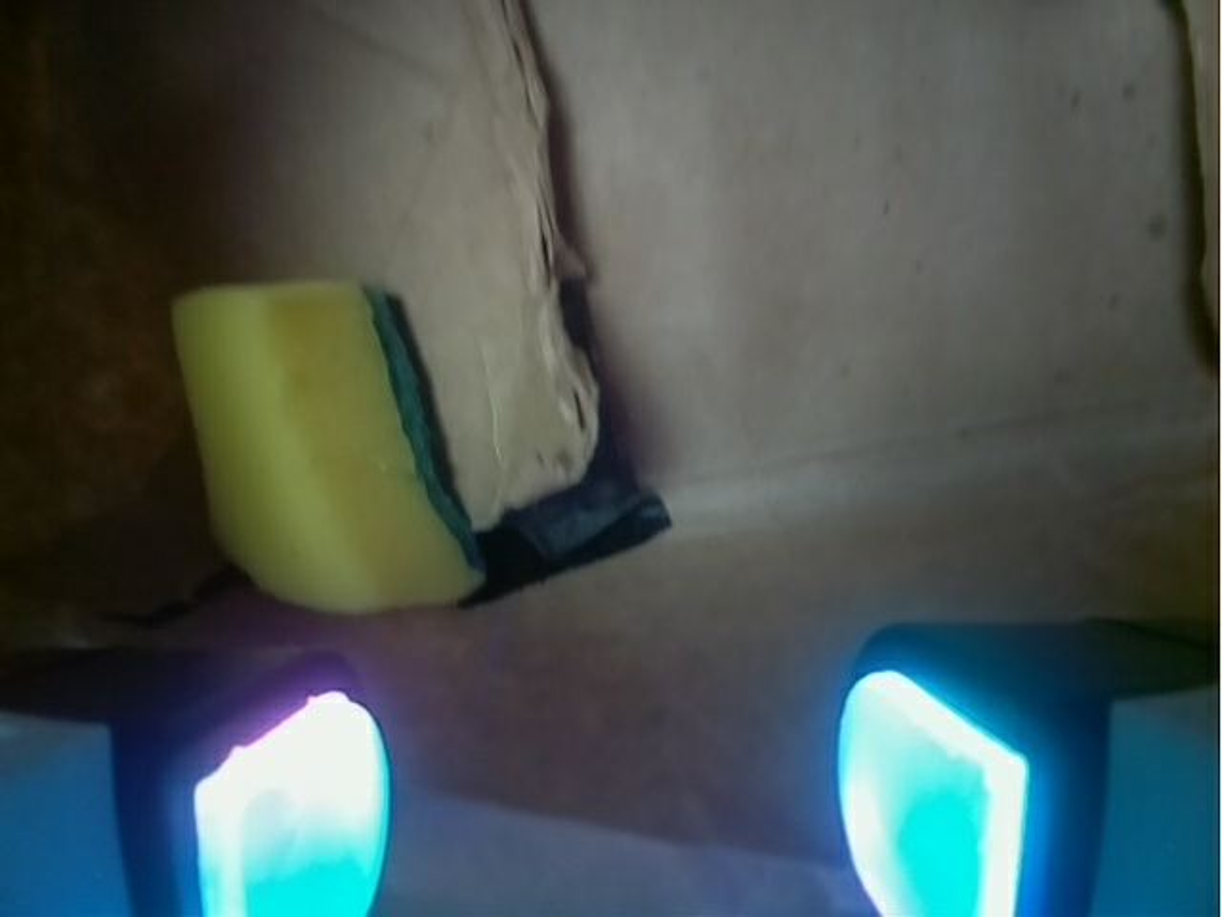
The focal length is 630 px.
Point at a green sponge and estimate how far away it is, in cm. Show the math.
Position in the image: (327, 442)
Edge pixels: (294, 284), (361, 612)
Apparent size = √((361 - 294)² + (612 - 284)²) = 335 px
True size ≈ 5.9 cm
Distance = focal length × true size / apparent size = 630 × 5.9 / 335 = 11.1 cm
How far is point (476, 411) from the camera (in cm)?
12.2
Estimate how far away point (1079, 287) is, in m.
0.095
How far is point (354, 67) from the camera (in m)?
0.112
